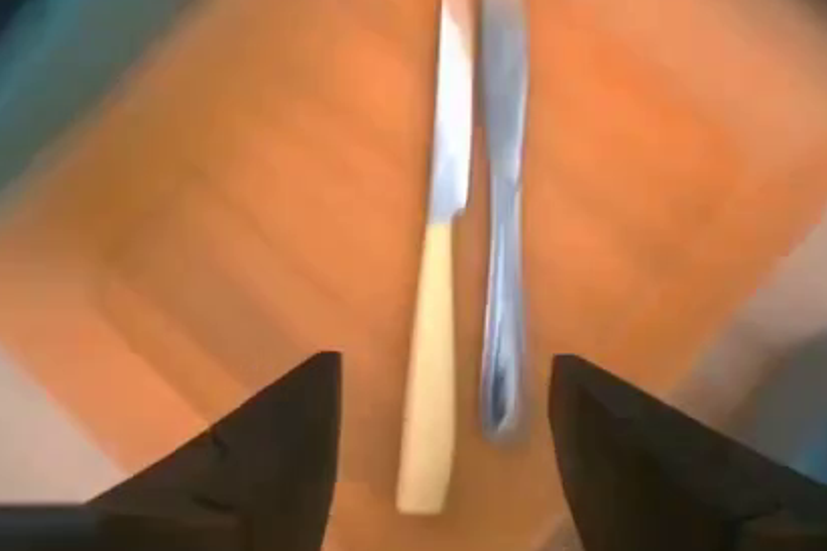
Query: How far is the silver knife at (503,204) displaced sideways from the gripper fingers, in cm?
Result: Right 3.1 cm
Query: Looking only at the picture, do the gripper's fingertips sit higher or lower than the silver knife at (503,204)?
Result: Lower
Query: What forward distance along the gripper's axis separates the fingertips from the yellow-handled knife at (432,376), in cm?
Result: 11.9 cm
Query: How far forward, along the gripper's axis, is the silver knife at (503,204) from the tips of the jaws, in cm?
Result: 15.4 cm
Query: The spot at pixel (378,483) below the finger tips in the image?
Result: Yes
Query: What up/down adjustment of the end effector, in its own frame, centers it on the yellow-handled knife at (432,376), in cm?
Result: Down 6.8 cm
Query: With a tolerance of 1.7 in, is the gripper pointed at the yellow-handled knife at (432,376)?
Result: No
